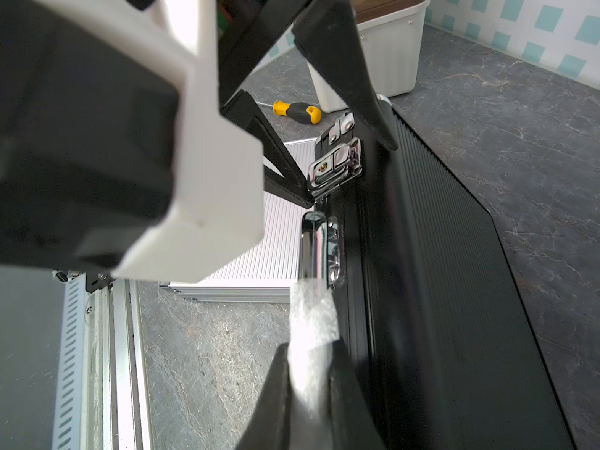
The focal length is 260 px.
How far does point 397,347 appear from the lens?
0.09m

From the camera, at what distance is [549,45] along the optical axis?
15.43 inches

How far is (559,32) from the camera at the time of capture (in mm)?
374

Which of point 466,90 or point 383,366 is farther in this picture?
point 466,90

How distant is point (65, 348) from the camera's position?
0.39m

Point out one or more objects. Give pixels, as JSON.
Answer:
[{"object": "black case", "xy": [440, 274]}]

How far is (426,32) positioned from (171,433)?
0.74 meters

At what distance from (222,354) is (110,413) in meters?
0.16

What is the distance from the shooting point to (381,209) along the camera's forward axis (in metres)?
0.12

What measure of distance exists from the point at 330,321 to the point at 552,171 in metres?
0.39

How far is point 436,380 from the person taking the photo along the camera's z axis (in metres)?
0.09

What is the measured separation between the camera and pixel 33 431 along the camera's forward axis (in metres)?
0.34

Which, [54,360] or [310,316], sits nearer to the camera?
[310,316]

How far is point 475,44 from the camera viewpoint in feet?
1.47

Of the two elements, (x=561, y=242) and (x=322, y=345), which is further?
(x=561, y=242)

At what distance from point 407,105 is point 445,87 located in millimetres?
70

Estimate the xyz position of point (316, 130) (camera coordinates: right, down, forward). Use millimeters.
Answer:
(30, -160, 461)

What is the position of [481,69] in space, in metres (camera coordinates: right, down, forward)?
(0.304, -0.243, 0.416)
